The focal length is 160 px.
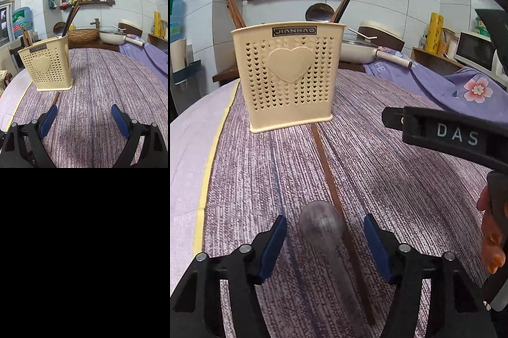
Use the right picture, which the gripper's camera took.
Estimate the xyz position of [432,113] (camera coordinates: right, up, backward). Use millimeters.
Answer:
(46, 27, -66)

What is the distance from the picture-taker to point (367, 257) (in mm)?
117

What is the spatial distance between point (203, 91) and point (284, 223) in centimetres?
106.9

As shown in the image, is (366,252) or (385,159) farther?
(385,159)

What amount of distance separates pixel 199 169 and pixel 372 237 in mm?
217

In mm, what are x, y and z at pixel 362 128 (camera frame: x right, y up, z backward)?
(38, 63, -247)

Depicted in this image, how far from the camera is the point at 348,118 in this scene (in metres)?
0.265

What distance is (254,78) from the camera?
157 millimetres

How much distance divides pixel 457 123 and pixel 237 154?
22.3 cm

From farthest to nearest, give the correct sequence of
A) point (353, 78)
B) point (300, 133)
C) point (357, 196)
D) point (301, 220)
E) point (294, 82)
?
point (353, 78) → point (300, 133) → point (294, 82) → point (357, 196) → point (301, 220)

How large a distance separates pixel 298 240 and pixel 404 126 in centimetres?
11.4

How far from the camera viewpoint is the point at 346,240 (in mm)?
127

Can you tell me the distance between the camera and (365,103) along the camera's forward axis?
0.318 metres

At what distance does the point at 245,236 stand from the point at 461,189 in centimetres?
26.9

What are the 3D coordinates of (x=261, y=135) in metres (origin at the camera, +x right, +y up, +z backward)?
(-0.111, 0.049, -0.211)

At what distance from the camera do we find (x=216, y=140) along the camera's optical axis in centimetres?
19.4

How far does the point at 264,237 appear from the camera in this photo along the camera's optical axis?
79 mm

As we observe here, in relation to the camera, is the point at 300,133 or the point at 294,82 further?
the point at 300,133

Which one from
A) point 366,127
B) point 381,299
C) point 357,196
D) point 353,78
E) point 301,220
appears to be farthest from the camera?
point 353,78

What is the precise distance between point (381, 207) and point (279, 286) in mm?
118

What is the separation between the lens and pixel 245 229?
0.389 ft

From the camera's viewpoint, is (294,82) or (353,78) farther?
(353,78)

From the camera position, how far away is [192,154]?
169 millimetres
